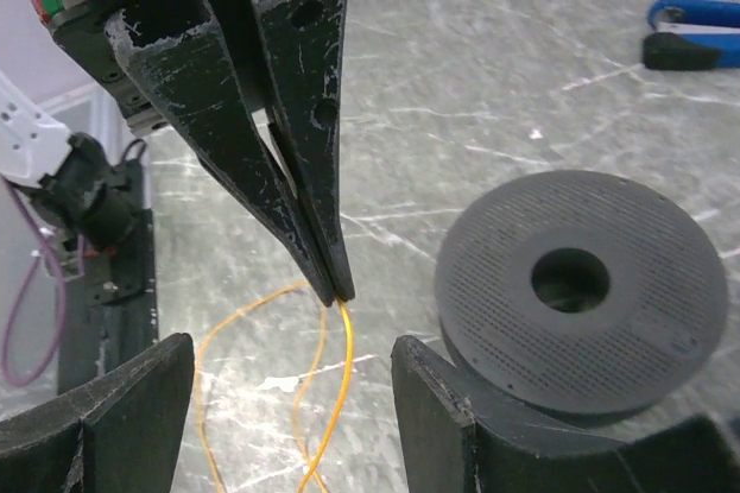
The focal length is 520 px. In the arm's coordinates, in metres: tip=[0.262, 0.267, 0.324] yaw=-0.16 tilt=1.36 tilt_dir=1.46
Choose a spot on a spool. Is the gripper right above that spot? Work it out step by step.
Spool: at (583, 285)
Going straight down, the gripper lands at: (407, 481)
Offset right in the image ≈ 0.155 m
Offset up in the image ≈ 0.134 m
Image right, in the arm's axes = (cos(yaw), sin(yaw)) = (cos(-0.16), sin(-0.16)) = (0.987, -0.159)
Image up, in the arm's axes = (-sin(yaw), cos(yaw)) = (0.159, 0.987)
Move = offset right × image right + offset up × image up = 0.155 × (0.987, -0.159) + 0.134 × (0.159, 0.987) = (0.174, 0.108) m
Goal = tip + move = (0.262, 0.267) + (0.174, 0.108) = (0.436, 0.375) m
Length of the move = √(0.174² + 0.108²) = 0.205 m
Lined up (within 0.02 m)? 0.205 ≥ 0.02, so no
